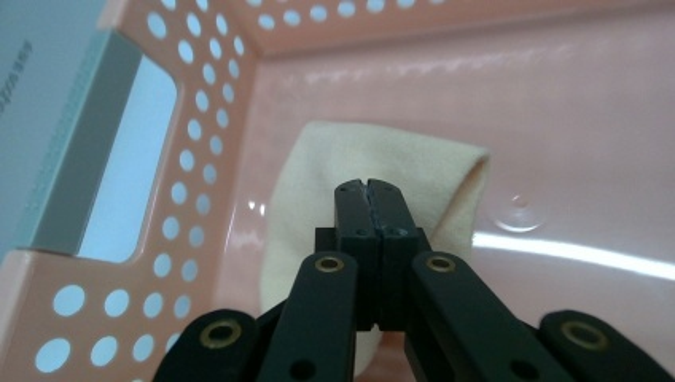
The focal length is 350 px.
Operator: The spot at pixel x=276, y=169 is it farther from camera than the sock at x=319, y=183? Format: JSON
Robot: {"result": true}
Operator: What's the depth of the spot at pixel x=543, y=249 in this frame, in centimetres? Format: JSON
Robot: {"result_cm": 13.6}
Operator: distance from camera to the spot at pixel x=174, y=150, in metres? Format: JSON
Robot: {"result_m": 0.145}
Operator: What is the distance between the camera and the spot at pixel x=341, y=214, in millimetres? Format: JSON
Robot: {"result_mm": 90}
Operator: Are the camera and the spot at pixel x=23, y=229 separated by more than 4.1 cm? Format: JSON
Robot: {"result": true}
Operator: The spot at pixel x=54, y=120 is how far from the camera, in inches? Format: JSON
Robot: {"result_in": 8.0}
